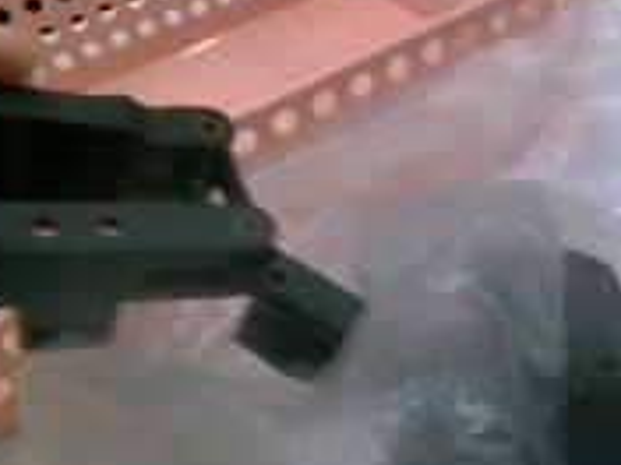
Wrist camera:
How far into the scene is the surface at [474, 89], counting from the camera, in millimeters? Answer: 285 millimeters.
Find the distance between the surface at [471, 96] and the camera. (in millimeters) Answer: 285 millimeters.
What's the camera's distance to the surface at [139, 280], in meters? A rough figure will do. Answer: 0.13 meters.
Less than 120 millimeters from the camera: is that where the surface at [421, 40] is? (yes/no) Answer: No.
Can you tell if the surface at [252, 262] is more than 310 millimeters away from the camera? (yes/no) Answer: No.
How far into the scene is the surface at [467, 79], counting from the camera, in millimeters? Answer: 284 millimeters.
